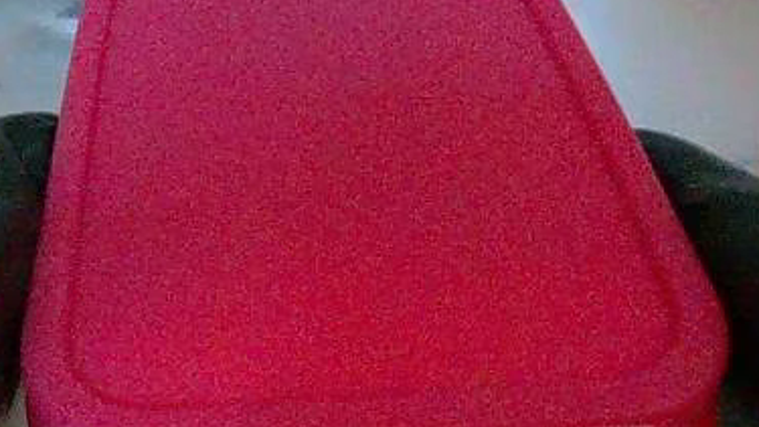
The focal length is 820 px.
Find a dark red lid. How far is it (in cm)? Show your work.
Position in the image: (367, 181)
Edges: (44, 218), (658, 185)
Size in the image = √((658 - 44)² + (218 - 185)²) = 615 px
Physical size ≈ 5.5 cm
Depth = focal length · physical size / size in the image = 820 · 5.5 / 615 = 7.3 cm
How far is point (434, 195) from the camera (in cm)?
7.4
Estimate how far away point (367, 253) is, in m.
0.070
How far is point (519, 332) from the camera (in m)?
0.064
